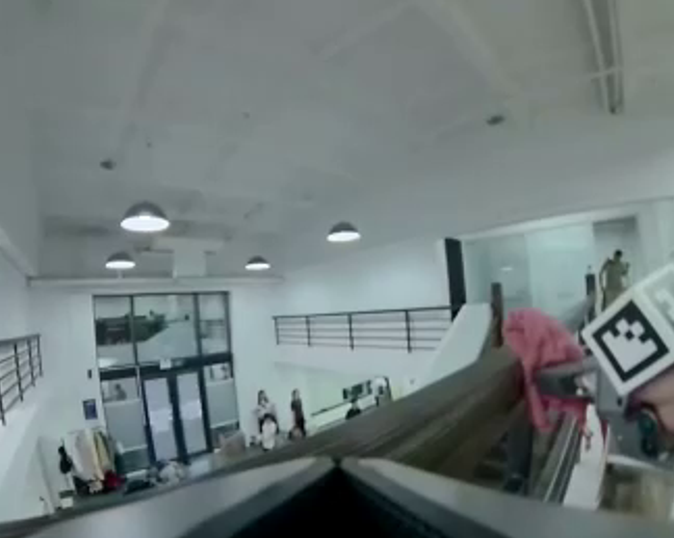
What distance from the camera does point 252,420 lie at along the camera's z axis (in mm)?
7509

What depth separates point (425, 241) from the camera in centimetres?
556.0

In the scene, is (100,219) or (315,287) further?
(315,287)

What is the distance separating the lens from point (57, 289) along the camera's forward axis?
16.363ft

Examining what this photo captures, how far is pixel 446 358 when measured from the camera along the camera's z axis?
3170 millimetres

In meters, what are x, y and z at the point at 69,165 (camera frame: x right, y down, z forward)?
(-3.681, -1.545, 3.485)

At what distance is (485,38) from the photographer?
8.357ft

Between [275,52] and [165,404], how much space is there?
7.28m

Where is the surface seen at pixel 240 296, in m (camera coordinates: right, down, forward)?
(-2.560, 0.691, 8.027)

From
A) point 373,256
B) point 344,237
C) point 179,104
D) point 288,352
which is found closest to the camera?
point 179,104

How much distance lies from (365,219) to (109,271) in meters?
5.45

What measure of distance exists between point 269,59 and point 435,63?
172.3 cm

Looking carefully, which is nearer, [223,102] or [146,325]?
[223,102]

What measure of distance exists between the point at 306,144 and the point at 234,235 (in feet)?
11.73

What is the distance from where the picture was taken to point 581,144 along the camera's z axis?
354.0 centimetres

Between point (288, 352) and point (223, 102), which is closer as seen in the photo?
point (223, 102)

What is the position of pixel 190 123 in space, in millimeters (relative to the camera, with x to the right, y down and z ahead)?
(-1811, -1861, 3574)

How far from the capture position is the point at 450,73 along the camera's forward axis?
3163mm

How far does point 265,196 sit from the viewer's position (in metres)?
5.62

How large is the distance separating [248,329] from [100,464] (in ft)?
15.55

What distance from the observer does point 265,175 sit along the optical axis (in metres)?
5.13

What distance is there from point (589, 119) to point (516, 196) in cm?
148.2

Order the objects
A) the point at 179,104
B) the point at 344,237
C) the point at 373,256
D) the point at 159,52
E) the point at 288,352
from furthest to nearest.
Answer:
the point at 288,352, the point at 373,256, the point at 344,237, the point at 179,104, the point at 159,52
